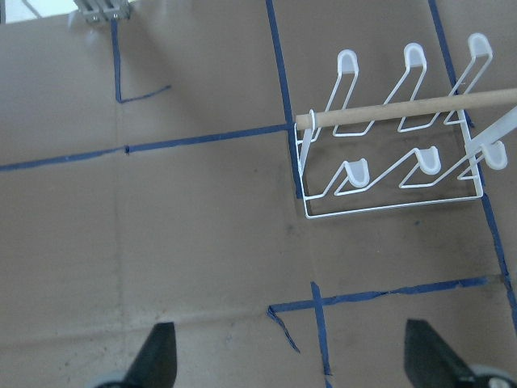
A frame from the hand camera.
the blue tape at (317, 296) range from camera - 47.8 cm
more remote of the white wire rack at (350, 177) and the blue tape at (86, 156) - the blue tape
